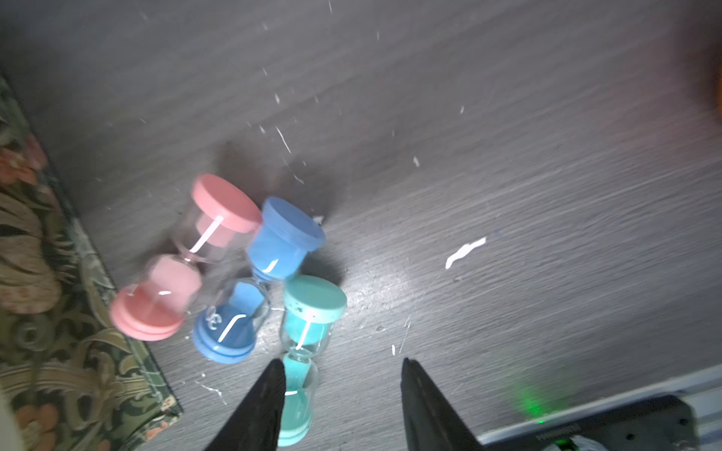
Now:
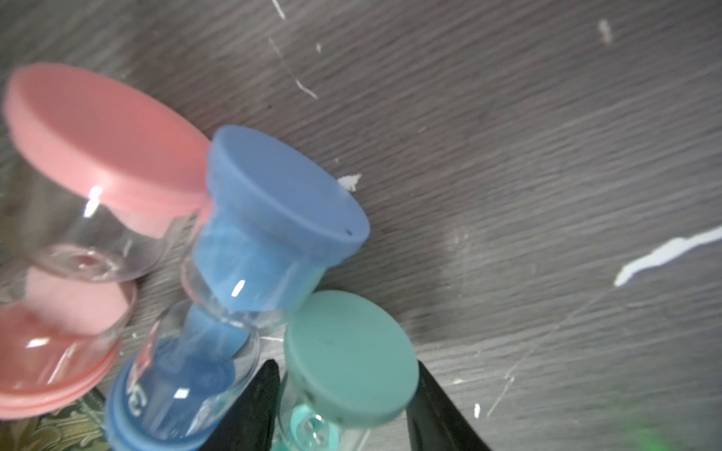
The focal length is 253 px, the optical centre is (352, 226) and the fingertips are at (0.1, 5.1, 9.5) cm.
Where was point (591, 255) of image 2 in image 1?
[432, 253]
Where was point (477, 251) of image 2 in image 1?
[381, 253]
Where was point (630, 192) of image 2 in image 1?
[441, 224]
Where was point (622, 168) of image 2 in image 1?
[435, 213]
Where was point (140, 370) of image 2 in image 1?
[218, 306]
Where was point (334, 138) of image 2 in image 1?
[311, 201]
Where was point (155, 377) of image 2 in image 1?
[225, 309]
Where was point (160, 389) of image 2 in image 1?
[227, 315]
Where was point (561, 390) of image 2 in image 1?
[435, 331]
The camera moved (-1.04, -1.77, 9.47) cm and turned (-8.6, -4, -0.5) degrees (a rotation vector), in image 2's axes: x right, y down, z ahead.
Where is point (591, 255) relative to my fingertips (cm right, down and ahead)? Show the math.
In image 1: (432, 253)
Lens distortion: small
Corrected for the turn = (432, 253) rotated by (8.6, 4, 0.5) degrees = (451, 216)
Disparity in x = 451 - 591 = -140 px
Pixels from centre = 451 - 352 = 99 px
Depth = (focal length * move right - pixels from centre * move ahead) / disparity = (253 * (-1.04) - 99 * 9.47) / (-140) = (-263.12 - 937.53) / (-140) = -1200.65 / (-140) = 8.6 cm
Right of the camera = (x - centre x) * depth / focal length = (591 - 352) * 8.6 / 253 = 8.1 cm
Down from the camera = (y - centre y) * depth / focal length = (255 - 226) * 8.6 / 253 = 1.0 cm
Offset = (right, down, depth) - fingertips = (8.1, 1.0, 8.6) - (0.1, 5.1, 9.5) = (8.0, -4.1, -0.9) cm
Between the fingers? no
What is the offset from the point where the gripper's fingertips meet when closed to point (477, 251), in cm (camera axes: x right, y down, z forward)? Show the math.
In image 1: (381, 253)
Lens distortion: small
Corrected for the turn = (381, 253) rotated by (8.6, 4, 0.5) degrees = (399, 215)
Disparity in x = 399 - 477 = -78 px
Pixels from centre = 399 - 352 = 47 px
Depth = (focal length * move right - pixels from centre * move ahead) / disparity = (253 * (-1.04) - 47 * 9.47) / (-78) = (-263.12 - 445.09) / (-78) = -708.21 / (-78) = 9.1 cm
Right of the camera = (x - centre x) * depth / focal length = (477 - 352) * 9.1 / 253 = 4.5 cm
Down from the camera = (y - centre y) * depth / focal length = (251 - 226) * 9.1 / 253 = 0.9 cm
Offset = (right, down, depth) - fingertips = (4.5, 0.9, 9.1) - (0.1, 5.1, 9.5) = (4.4, -4.2, -0.4) cm
Between the fingers? no
